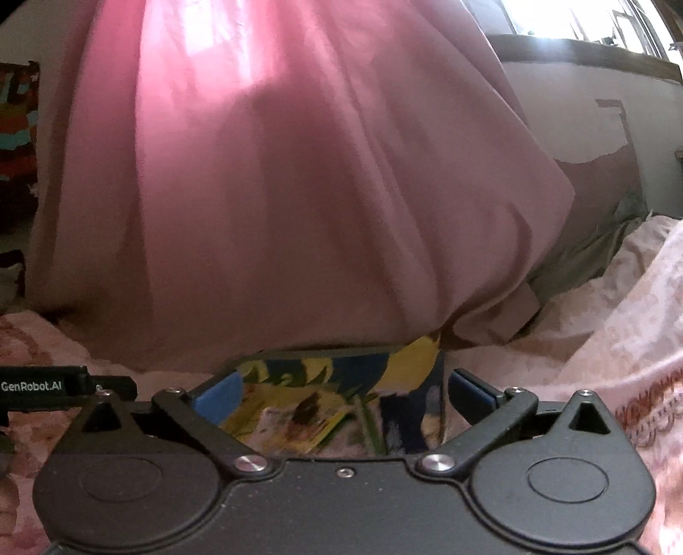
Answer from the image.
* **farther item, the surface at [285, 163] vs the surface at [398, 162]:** the surface at [285, 163]
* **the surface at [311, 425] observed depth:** 34 cm
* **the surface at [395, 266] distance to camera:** 48 cm
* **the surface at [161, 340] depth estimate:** 72 cm
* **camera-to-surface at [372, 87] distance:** 44 cm
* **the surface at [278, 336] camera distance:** 61 cm
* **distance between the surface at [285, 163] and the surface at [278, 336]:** 34 cm
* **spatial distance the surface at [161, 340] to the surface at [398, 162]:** 69 cm
